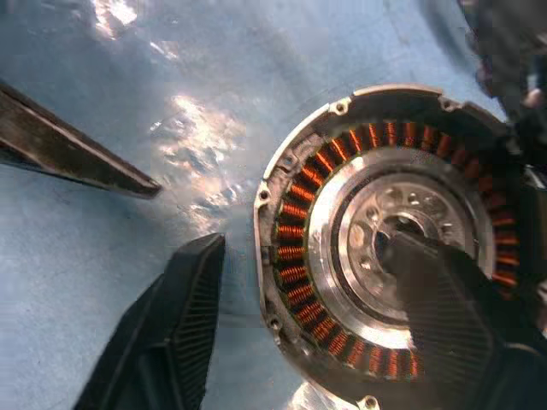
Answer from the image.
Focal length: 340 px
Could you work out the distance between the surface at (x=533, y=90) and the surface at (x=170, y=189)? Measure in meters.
Roughly 0.104 m in a straight line.
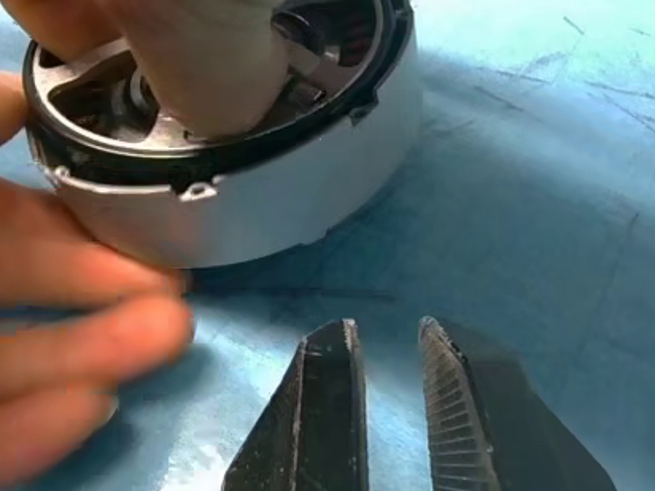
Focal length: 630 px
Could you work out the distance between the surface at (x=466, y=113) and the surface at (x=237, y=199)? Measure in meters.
Roughly 0.086 m in a straight line.
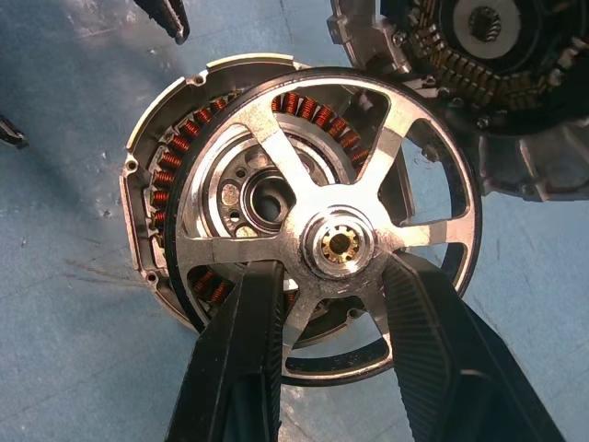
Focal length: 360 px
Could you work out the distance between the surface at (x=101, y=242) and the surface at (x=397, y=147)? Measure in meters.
Roughly 0.101 m in a straight line.
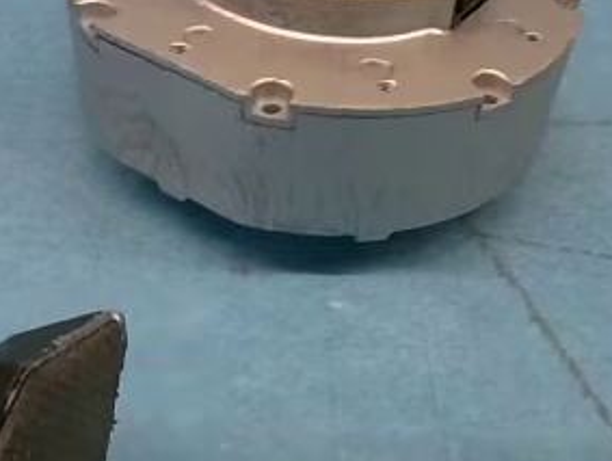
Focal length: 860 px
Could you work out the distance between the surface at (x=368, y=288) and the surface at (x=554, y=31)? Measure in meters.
Roughly 0.062 m in a straight line.
